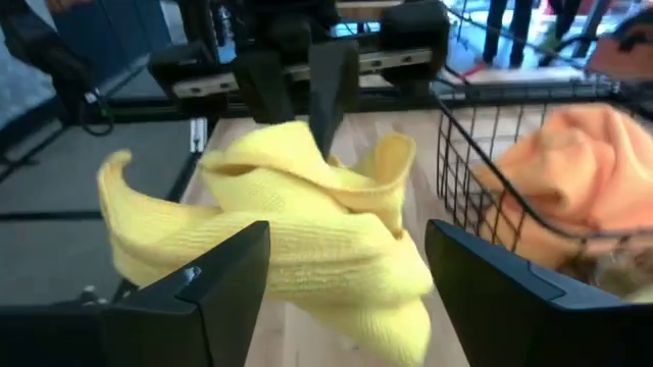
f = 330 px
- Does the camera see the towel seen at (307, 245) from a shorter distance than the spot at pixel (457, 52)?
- Yep.
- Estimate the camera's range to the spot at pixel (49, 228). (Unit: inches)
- Around 58.8 in.
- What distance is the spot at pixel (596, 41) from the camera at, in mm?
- Around 2710 mm.
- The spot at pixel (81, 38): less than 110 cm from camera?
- Nope.
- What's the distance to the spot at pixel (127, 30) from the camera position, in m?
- Around 3.002 m.
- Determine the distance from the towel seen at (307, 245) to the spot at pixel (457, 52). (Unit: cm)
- Around 380.3 cm.
